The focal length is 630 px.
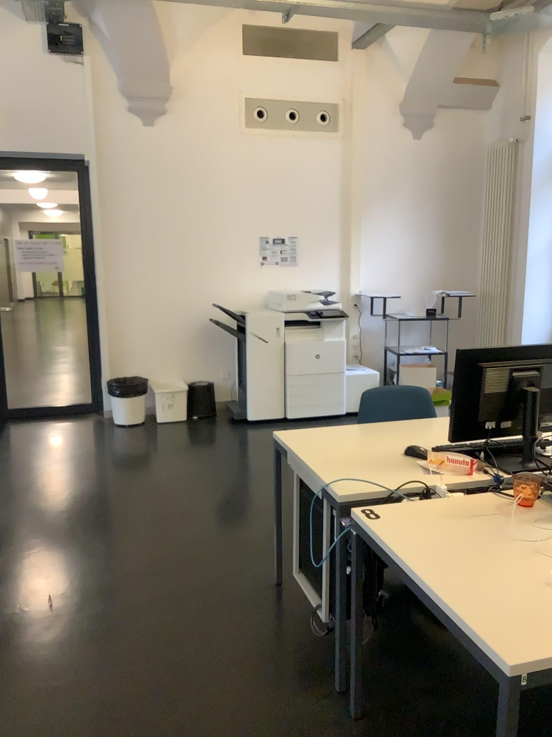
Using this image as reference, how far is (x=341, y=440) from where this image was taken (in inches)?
106

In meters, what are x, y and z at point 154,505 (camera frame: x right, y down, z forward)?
(-0.74, 0.84, 3.84)

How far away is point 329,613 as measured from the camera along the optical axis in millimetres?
2336

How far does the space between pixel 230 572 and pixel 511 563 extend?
5.58 feet

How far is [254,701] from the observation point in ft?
7.14

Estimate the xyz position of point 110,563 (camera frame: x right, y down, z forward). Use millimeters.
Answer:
(-820, 970, 3115)

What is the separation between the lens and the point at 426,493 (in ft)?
6.90

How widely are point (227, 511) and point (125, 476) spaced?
0.95m

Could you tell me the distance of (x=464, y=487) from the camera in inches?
83.4

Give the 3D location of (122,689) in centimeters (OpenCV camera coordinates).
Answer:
(-54, 114, 223)

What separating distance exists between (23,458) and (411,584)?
12.5 ft

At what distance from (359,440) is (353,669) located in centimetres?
90

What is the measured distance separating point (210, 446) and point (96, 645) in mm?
2551

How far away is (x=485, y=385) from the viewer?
2328mm

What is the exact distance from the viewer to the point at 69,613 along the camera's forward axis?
8.83 feet

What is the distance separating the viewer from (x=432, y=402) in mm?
3288

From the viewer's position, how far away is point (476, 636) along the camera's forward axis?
1321 millimetres

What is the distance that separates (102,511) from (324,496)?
77.9 inches
